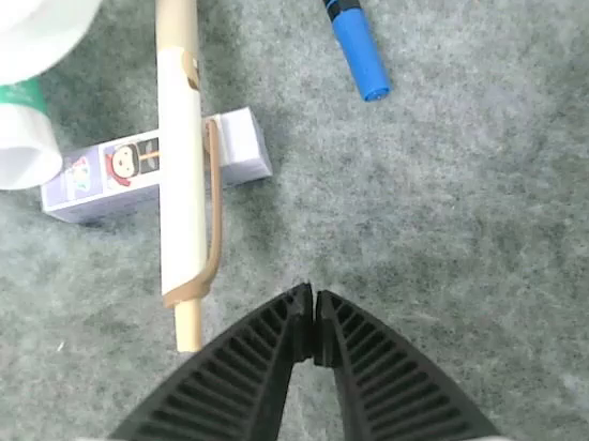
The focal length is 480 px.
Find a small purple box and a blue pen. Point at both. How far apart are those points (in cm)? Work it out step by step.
Small purple box: at (239, 148), depth: about 13.2 cm
Blue pen: at (355, 41), depth: about 14.0 cm
Difference across the image: about 4.5 cm
Depth difference = 14.0 - 13.2 = 0.8 cm
Total distance = sqrt(difference across the image^2 + depth difference^2) = sqrt(4.5^2 + 0.8^2) = 4.6 cm
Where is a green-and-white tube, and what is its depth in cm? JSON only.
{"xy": [23, 126], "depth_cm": 12.5}
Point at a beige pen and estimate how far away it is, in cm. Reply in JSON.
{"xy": [179, 126], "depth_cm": 12.7}
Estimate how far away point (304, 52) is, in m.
0.15
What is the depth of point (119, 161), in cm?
13.5
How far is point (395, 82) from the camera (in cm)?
14.9
